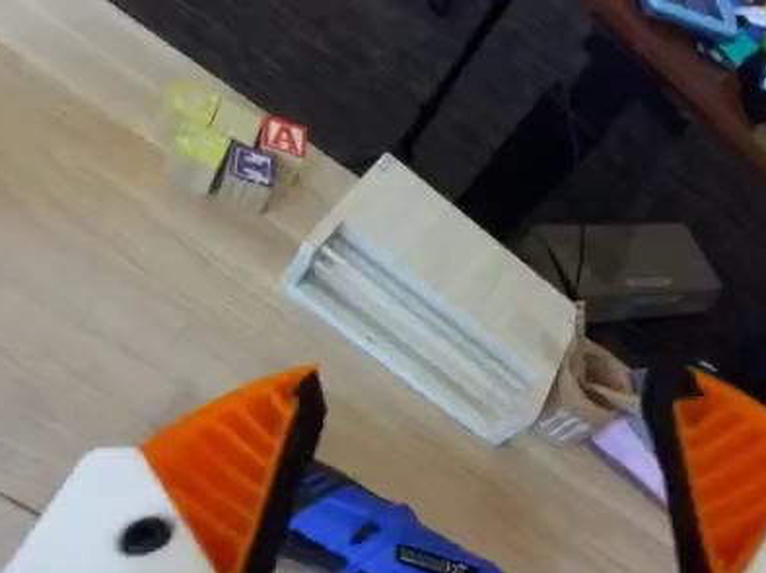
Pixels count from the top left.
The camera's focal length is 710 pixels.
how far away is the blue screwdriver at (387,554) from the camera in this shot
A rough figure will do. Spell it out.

Thirty-seven centimetres.

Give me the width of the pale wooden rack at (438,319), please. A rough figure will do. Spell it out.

Thirteen centimetres.

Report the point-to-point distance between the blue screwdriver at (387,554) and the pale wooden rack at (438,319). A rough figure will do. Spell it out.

Sixteen centimetres.

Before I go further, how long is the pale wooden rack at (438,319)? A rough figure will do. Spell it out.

Nineteen centimetres.

